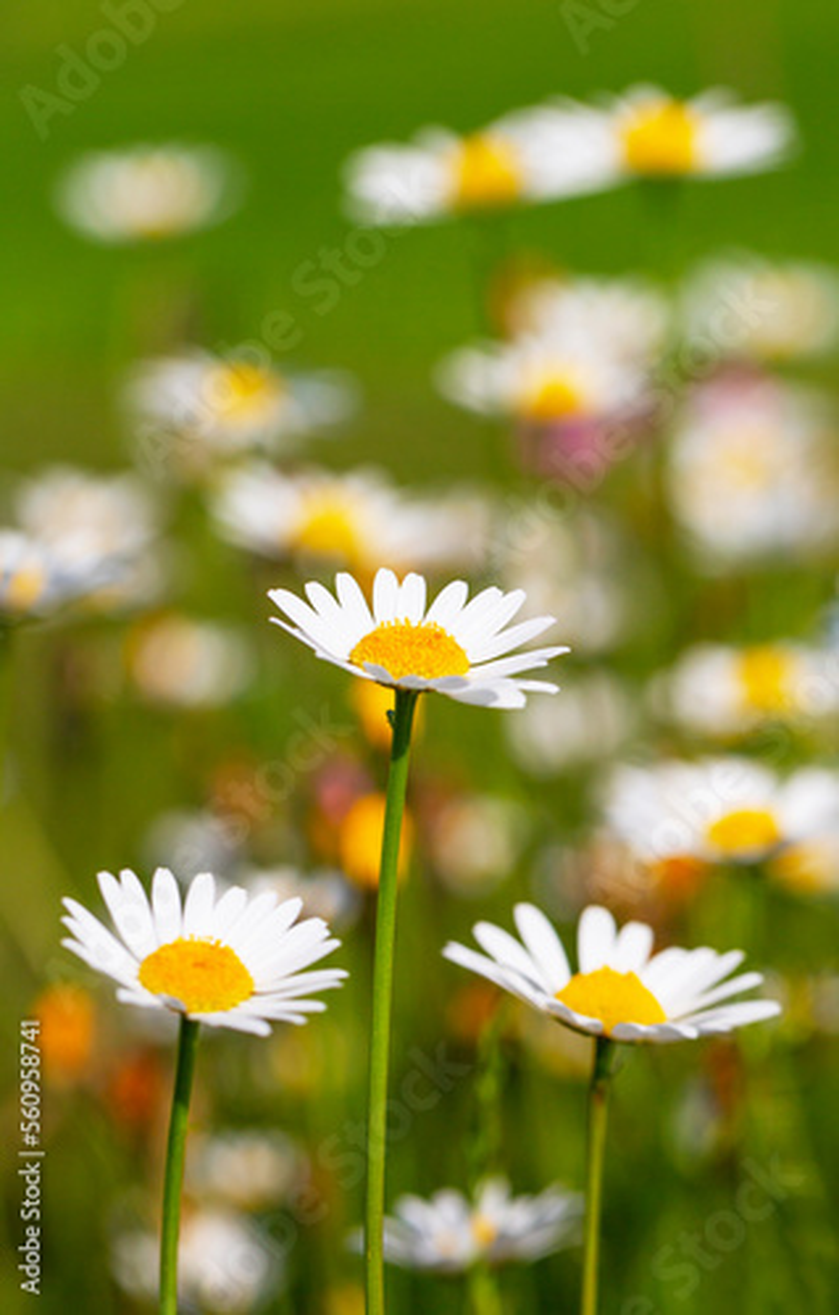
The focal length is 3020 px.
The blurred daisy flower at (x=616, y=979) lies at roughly 0.403 m from the camera.
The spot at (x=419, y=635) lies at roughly 0.403 m from the camera.
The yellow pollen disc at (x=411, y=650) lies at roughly 0.396 m from the camera.
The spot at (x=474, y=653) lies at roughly 0.407 m from the camera.
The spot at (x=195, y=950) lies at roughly 0.383 m from the camera.
